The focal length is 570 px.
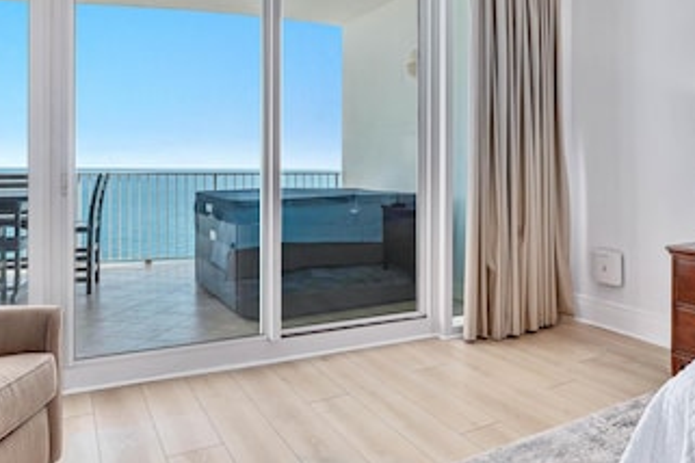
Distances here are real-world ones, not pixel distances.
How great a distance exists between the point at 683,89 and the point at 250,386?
110 inches

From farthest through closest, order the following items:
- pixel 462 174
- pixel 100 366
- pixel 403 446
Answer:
1. pixel 462 174
2. pixel 100 366
3. pixel 403 446

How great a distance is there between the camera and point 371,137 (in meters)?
3.38

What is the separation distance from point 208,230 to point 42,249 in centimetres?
81

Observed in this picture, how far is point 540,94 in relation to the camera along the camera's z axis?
11.6ft

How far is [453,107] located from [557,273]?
1.29 metres

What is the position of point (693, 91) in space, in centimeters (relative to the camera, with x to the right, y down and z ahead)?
(191, -78, 308)

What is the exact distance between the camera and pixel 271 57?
295cm

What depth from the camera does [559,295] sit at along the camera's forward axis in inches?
150

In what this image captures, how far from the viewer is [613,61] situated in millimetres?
3461

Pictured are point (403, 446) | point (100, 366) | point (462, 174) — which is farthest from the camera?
point (462, 174)

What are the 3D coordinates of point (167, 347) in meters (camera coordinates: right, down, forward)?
(-0.89, 0.55, 2.92)

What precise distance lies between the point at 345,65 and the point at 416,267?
130 cm

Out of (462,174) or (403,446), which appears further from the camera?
(462,174)

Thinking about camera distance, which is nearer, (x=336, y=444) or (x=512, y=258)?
(x=336, y=444)

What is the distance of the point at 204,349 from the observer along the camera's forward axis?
2.97 meters

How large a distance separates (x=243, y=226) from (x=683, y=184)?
8.01 feet

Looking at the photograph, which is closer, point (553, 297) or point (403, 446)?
point (403, 446)

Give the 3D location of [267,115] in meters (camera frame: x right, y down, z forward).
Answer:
(-0.42, -0.63, 2.99)

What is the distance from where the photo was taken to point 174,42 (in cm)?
281

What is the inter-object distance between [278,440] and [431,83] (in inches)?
86.0

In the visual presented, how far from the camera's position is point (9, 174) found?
8.42ft

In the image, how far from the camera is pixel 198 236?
311 centimetres
